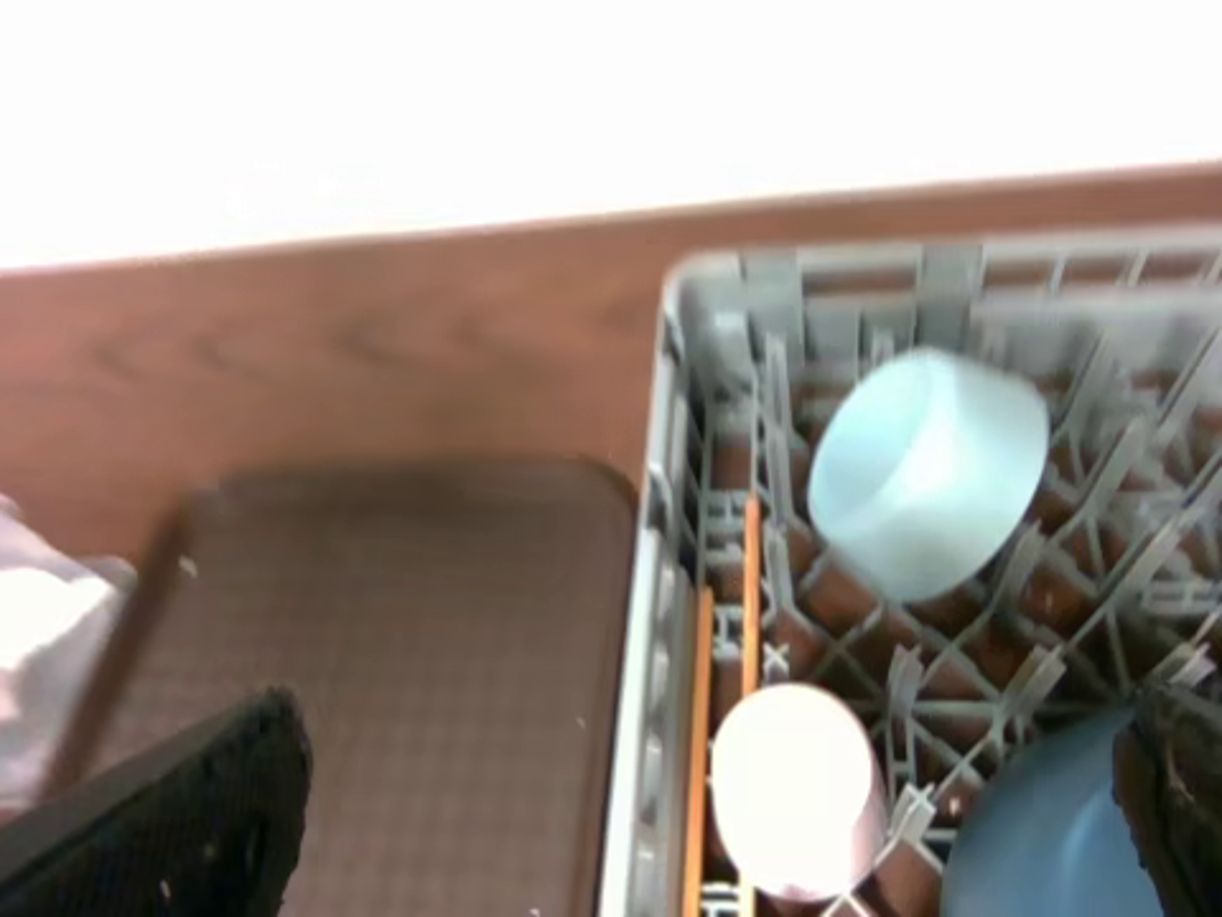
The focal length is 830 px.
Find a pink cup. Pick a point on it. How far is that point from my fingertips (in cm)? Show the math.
Where the fingertips would meet: pixel (698, 758), depth ≈ 9.5 cm
Pink cup: pixel (800, 813), depth ≈ 28.2 cm
Ahead = object depth - fingertip depth = 28.2 - 9.5 = 18.7 cm
Right of the fingertips ≈ 3.5 cm
Down from the fingertips ≈ 8.8 cm
Total distance = sqrt(ahead^2 + right^2 + down^2) = sqrt(18.7^2 + 3.5^2 + 8.8^2) = 21.0 cm
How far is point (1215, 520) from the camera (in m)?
0.409
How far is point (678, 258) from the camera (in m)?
0.585
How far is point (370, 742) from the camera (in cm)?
42.4
